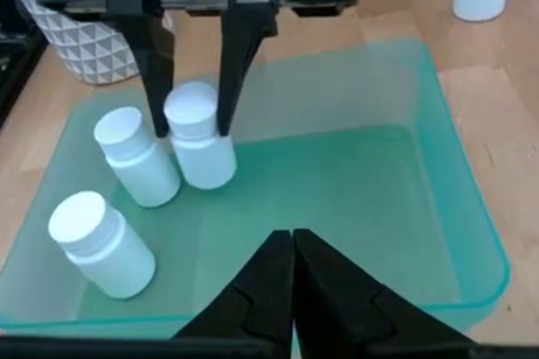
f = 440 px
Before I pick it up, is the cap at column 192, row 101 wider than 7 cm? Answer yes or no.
no
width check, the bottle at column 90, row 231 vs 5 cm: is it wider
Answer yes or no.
no
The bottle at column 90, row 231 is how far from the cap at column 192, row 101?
~9.7 cm
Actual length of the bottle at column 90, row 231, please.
~7.6 cm
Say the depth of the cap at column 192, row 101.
~27.3 cm
